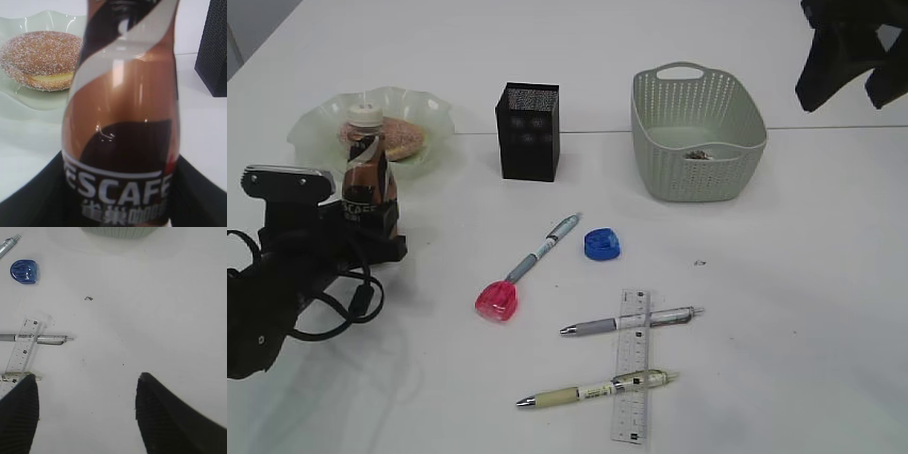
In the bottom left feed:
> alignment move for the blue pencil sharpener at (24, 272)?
9.4 centimetres to the left; 0.5 centimetres up
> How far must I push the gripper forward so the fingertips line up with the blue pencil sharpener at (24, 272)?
28.4 centimetres
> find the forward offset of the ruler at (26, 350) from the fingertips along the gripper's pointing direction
23.3 centimetres
